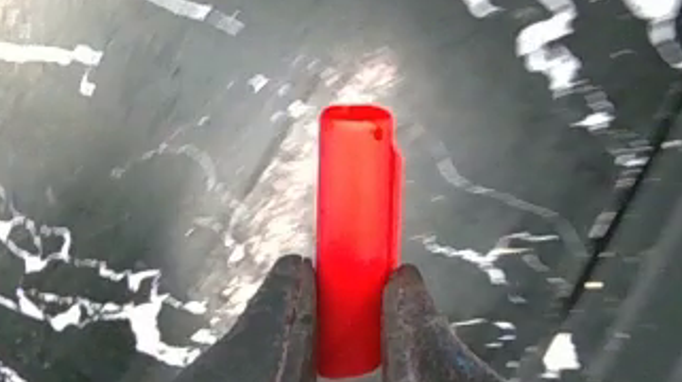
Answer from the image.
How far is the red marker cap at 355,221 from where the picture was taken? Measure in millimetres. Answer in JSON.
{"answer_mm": 135}
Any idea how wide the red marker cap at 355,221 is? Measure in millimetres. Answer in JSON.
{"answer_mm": 13}
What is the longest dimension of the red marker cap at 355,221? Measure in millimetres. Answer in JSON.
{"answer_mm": 40}
